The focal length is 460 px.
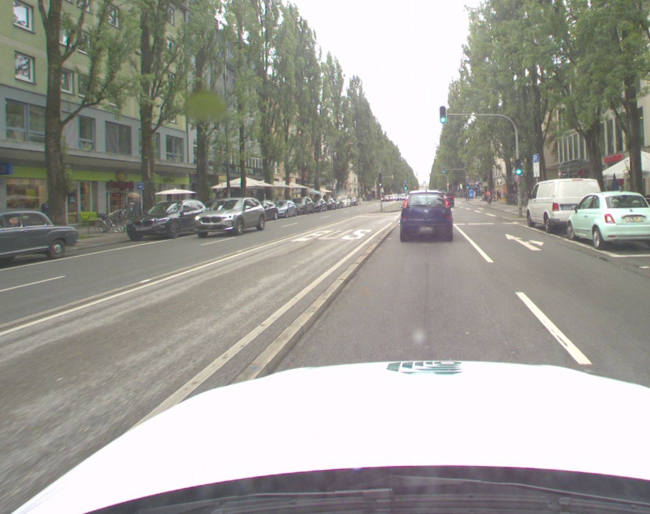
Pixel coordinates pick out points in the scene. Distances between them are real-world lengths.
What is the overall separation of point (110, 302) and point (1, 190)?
80.6 feet

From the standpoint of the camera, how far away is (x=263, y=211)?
77.3 ft

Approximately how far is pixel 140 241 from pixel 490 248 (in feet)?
49.4

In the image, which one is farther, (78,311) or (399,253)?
(399,253)

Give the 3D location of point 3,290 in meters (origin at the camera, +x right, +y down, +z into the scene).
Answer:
(-5.72, 0.50, 10.02)

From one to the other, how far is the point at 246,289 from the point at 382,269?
2.88 m

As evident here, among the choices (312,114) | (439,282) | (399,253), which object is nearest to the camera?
(439,282)

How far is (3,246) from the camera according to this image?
13.8 meters

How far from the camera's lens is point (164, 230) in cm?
2092

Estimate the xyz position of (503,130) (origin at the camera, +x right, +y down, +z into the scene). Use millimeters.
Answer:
(18080, -12396, 42412)

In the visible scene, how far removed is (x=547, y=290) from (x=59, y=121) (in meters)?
23.0

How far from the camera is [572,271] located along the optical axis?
8023 mm

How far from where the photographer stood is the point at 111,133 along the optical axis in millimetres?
35091

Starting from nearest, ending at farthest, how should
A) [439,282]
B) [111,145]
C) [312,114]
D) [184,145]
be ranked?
1. [439,282]
2. [111,145]
3. [184,145]
4. [312,114]

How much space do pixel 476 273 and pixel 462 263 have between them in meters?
1.08

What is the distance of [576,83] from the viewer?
48.1 feet

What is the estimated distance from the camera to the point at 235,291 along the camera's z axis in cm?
735

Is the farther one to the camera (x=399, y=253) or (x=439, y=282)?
(x=399, y=253)

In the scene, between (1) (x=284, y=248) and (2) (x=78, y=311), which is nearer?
(2) (x=78, y=311)

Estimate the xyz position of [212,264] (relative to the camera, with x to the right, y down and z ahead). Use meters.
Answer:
(-2.26, 0.10, 10.63)

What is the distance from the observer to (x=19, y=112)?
3057 cm

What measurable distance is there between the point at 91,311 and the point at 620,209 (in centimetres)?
1105

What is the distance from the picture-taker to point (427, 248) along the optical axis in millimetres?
12387
